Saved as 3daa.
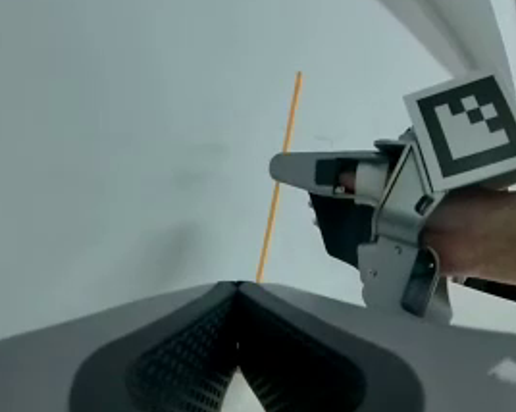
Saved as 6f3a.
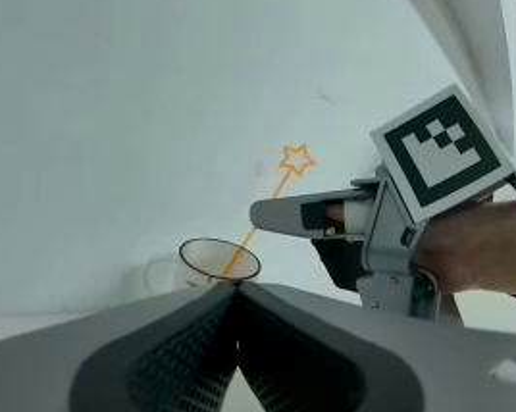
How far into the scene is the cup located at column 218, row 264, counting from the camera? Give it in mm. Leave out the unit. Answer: 289
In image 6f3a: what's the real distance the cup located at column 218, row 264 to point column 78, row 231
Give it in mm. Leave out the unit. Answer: 135
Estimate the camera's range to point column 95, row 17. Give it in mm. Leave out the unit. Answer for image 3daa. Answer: 186
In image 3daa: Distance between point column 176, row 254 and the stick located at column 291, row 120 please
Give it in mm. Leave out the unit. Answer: 211
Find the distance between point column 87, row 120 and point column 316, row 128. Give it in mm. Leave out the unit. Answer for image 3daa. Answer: 298
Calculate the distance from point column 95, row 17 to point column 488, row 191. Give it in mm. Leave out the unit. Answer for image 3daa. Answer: 326
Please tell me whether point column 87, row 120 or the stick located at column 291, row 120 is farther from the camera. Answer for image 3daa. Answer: stick located at column 291, row 120
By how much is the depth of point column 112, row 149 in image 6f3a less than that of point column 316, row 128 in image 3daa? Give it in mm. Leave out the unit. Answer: 169
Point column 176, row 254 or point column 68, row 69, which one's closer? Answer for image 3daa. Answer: point column 68, row 69
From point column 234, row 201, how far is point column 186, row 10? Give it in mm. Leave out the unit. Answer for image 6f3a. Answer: 215
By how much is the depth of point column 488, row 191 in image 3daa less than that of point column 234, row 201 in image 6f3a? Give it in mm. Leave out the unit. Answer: 175
